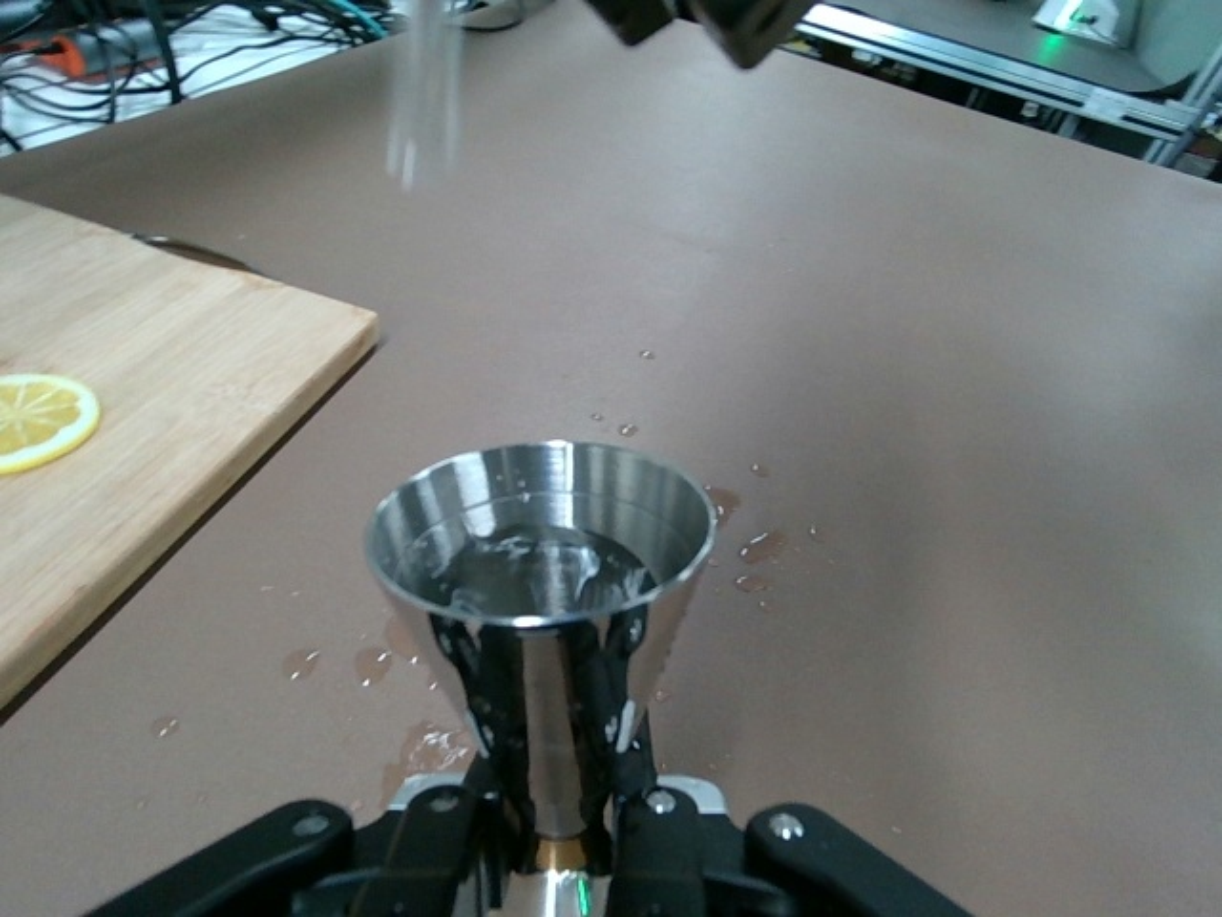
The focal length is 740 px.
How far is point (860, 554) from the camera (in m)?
0.37
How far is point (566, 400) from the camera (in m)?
0.41
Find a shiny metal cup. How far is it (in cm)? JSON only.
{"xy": [548, 673], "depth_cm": 9.0}
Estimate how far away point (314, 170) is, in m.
0.55
